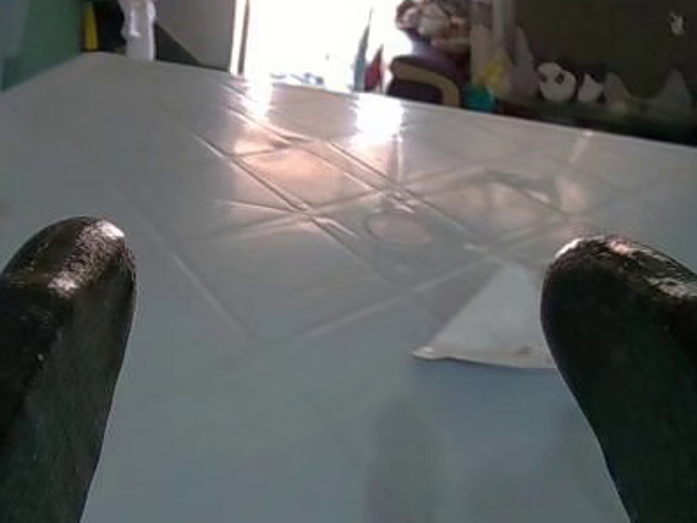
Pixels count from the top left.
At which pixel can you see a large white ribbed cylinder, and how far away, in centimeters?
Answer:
There isn't a large white ribbed cylinder in this view.
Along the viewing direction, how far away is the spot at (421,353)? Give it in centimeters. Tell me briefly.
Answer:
37.5 cm.
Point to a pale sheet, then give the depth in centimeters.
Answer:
(495,321), 38.7 cm
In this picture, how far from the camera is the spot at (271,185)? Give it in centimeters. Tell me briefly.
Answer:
The camera is 55.2 cm from the spot at (271,185).
